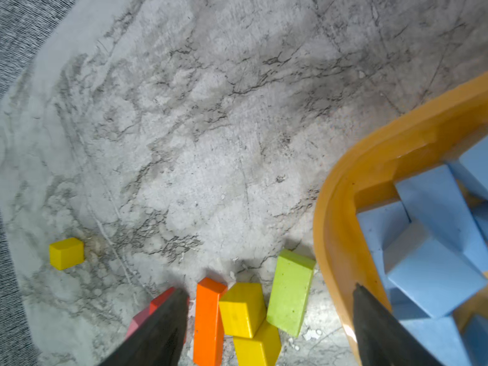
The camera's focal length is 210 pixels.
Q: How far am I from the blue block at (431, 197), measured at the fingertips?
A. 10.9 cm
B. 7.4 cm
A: A.
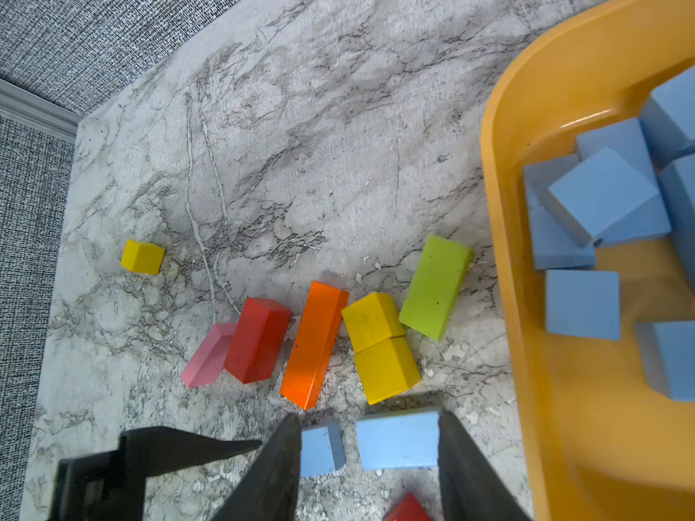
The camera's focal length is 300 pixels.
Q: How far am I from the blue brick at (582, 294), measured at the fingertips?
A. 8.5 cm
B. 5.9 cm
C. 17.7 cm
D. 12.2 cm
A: D.
